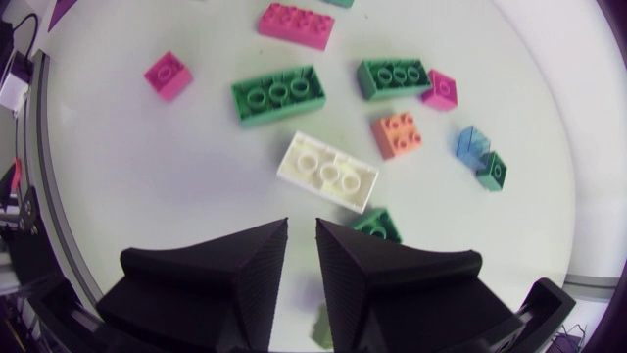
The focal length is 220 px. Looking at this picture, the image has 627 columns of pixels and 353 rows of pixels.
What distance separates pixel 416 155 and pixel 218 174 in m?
0.165

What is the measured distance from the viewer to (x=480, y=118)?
0.200 m

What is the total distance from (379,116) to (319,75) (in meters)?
0.062

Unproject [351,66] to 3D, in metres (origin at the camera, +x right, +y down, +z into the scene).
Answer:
(0.042, -0.090, 0.186)

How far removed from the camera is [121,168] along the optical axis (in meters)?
0.147

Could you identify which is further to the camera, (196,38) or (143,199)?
(196,38)

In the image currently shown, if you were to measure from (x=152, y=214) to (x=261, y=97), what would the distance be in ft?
0.418

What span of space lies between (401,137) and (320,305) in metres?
0.145

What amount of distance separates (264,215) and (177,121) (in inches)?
4.10

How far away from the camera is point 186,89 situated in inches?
6.47

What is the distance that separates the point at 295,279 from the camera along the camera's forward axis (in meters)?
0.153

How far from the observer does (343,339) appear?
59 millimetres

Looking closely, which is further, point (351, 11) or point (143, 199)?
point (351, 11)

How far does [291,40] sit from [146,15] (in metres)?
0.193

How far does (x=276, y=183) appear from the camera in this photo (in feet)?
0.533

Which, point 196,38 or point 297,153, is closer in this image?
point 297,153

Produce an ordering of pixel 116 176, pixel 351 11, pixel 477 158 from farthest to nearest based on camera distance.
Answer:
pixel 351 11 → pixel 477 158 → pixel 116 176

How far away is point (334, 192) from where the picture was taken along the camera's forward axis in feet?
0.497

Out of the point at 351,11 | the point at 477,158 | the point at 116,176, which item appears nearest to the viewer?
the point at 116,176

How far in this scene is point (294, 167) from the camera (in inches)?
5.83

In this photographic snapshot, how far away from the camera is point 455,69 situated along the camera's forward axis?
0.676 feet

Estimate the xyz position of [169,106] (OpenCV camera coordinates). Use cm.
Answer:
(-11.5, -5.0, 16.1)

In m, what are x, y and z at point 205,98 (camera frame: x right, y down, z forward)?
(-0.082, -0.055, 0.165)
